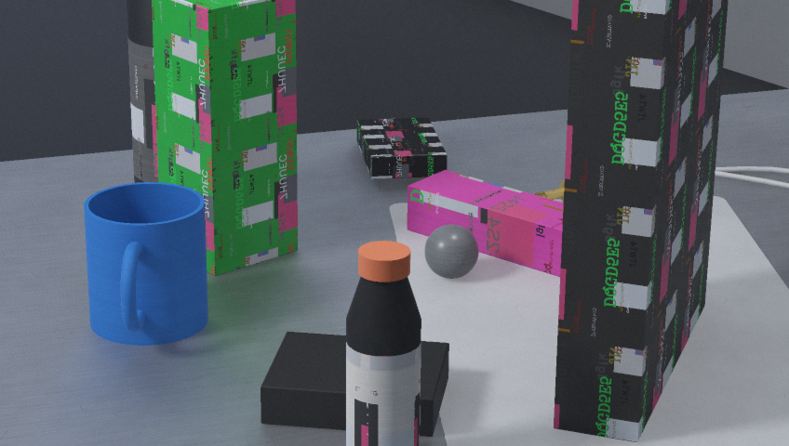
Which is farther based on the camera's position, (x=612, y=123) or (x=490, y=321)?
(x=490, y=321)

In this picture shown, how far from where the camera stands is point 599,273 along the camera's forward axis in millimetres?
1135

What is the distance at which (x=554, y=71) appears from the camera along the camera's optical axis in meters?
5.034

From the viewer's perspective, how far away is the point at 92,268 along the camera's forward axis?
1.290 metres

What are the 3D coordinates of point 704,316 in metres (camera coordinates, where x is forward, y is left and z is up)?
(1.343, -0.218, -0.066)

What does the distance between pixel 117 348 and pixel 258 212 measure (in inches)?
7.02

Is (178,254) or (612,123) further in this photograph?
(178,254)

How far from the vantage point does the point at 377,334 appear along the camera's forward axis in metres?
1.082

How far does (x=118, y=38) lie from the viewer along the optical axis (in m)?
5.280

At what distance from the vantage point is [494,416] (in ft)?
3.928

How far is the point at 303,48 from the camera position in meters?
5.205

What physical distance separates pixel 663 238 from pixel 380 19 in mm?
4371

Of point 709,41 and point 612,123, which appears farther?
point 709,41

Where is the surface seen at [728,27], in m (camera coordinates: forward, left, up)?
(5.031, -0.880, 0.517)

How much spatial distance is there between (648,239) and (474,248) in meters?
0.285

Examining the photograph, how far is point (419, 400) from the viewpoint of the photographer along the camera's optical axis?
43.91 inches

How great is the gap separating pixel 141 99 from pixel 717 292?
45.4cm
